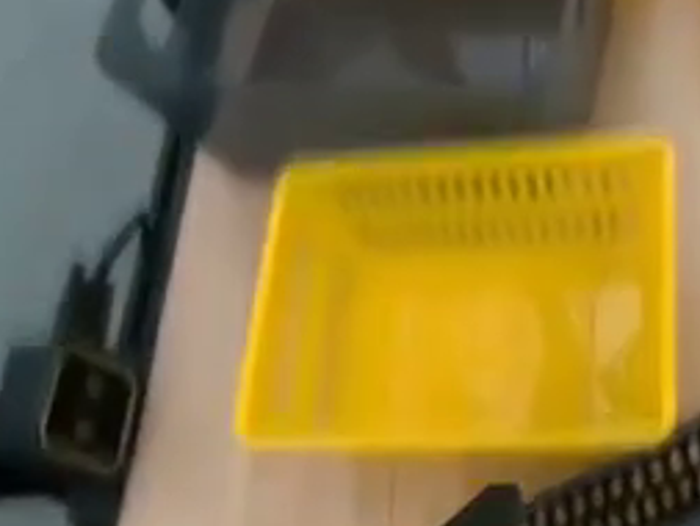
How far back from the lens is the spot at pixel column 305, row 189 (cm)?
approx. 36.7 centimeters
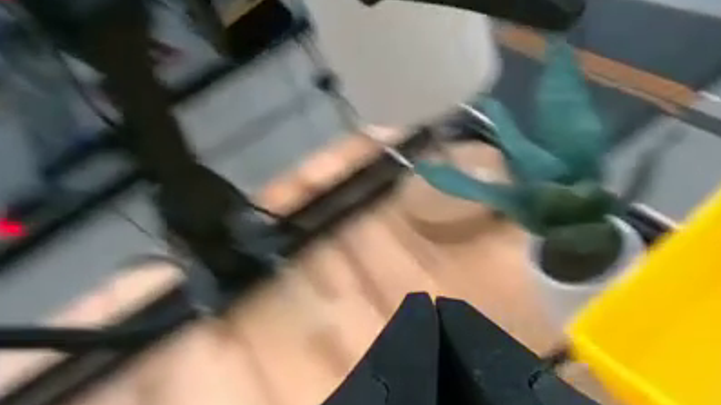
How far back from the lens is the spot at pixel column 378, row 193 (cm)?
approx. 79.6 centimeters
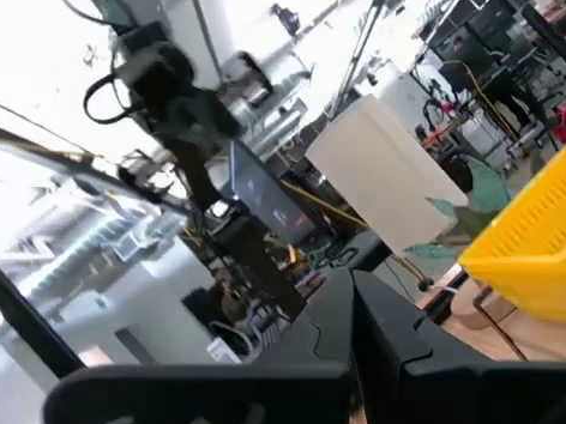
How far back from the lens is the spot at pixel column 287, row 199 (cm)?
approx. 119.8 centimeters
